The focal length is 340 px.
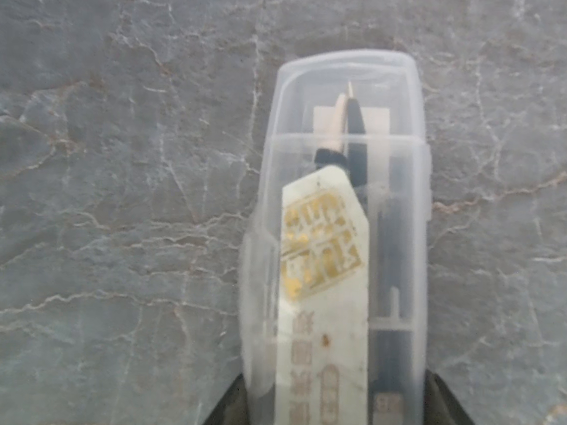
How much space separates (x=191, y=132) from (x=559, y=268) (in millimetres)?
121

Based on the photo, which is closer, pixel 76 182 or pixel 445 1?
pixel 445 1

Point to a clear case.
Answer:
(341, 183)

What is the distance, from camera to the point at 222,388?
0.351ft

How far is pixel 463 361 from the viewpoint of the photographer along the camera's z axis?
0.305 feet

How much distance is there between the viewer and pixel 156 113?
116 mm

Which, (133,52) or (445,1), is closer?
(445,1)

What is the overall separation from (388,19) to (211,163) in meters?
0.072

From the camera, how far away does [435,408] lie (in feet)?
0.247

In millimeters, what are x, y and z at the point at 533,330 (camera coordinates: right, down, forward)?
(74, 33, 89)

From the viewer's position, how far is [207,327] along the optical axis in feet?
0.357

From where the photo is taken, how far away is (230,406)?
83 millimetres

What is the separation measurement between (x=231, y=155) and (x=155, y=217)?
0.098 feet

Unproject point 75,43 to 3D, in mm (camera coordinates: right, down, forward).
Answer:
(-68, -54, 124)

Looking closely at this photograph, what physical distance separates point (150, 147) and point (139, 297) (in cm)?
4.4

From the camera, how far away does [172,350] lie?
4.36 inches

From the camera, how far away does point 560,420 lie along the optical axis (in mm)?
86
